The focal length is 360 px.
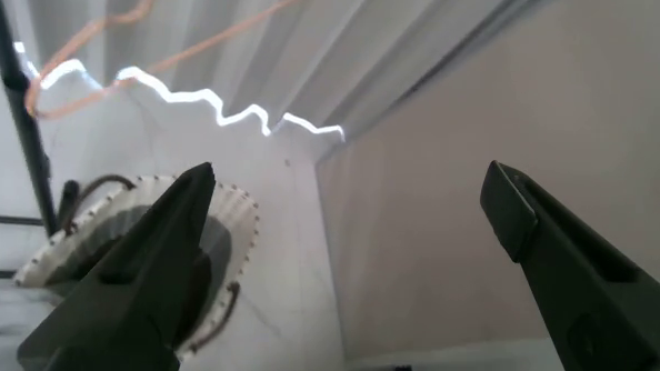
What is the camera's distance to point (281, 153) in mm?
1476

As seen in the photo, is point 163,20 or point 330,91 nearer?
point 163,20

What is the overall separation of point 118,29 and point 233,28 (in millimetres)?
332

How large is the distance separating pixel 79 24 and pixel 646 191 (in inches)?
57.64

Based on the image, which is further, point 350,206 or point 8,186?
point 350,206

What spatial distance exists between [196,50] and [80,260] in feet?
2.352

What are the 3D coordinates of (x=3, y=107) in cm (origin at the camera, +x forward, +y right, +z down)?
(101.7, -96.1, -23.1)

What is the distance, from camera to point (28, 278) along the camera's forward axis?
1.874ft

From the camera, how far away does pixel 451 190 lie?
1050mm

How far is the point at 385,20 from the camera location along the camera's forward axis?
1085mm

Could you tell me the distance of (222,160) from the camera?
4.350 ft

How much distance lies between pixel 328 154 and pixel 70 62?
3.192 feet

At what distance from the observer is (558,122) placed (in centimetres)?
85.3

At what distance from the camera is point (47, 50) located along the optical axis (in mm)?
1040

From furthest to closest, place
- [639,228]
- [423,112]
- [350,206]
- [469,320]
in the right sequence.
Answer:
1. [350,206]
2. [423,112]
3. [469,320]
4. [639,228]

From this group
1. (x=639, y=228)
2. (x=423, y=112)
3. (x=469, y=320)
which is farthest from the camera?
(x=423, y=112)

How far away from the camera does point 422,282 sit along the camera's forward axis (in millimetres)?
1078

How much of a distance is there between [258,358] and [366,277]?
43.9cm

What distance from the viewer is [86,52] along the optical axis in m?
1.085

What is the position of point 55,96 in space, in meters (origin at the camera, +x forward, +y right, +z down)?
(1.100, -0.872, -0.284)

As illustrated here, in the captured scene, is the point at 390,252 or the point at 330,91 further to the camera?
the point at 330,91

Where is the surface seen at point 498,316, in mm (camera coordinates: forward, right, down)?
(894, 419, 325)

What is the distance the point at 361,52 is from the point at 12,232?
114.2cm
